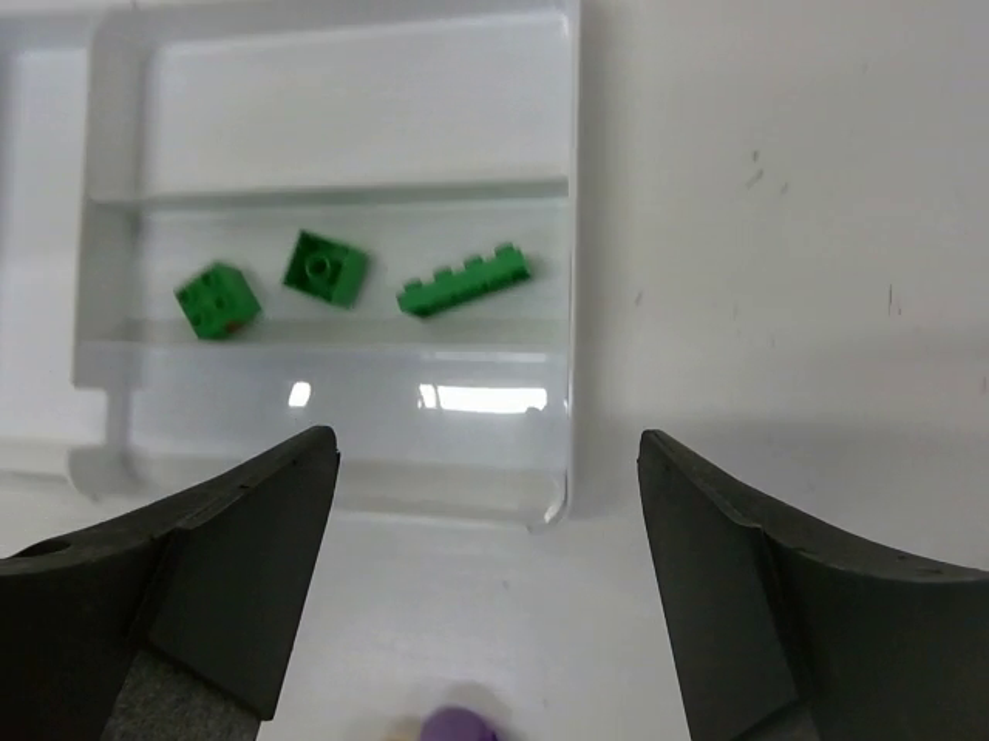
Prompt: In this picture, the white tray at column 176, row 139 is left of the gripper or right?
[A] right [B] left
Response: B

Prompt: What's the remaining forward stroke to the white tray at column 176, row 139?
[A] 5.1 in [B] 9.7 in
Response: B

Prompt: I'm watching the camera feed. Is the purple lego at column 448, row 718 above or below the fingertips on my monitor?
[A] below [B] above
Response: A

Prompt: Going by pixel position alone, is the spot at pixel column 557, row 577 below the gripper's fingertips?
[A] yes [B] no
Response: A

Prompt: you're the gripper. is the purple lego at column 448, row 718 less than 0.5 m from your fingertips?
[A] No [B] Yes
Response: B

